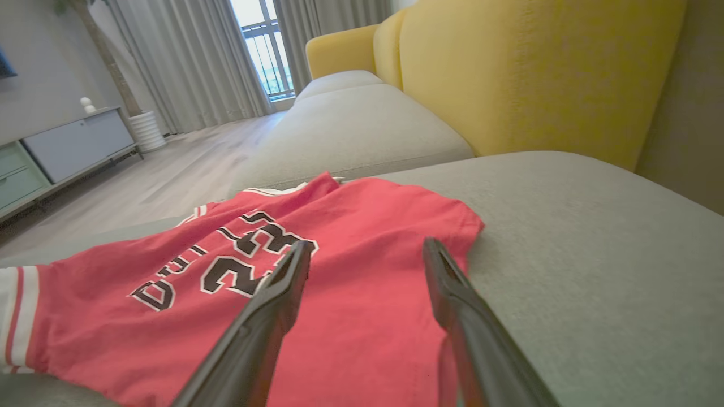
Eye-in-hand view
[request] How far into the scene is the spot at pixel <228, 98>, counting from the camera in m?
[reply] approx. 3.366 m
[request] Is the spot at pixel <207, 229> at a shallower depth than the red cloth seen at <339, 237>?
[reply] no
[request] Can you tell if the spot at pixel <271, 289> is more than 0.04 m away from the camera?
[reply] yes
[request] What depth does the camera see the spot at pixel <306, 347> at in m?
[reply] approx. 0.182 m
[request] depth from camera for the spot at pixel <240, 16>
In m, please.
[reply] approx. 3.069 m
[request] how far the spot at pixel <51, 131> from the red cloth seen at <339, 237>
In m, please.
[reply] approx. 2.645 m
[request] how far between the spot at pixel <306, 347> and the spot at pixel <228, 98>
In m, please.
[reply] approx. 3.920 m
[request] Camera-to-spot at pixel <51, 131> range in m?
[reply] approx. 1.767 m
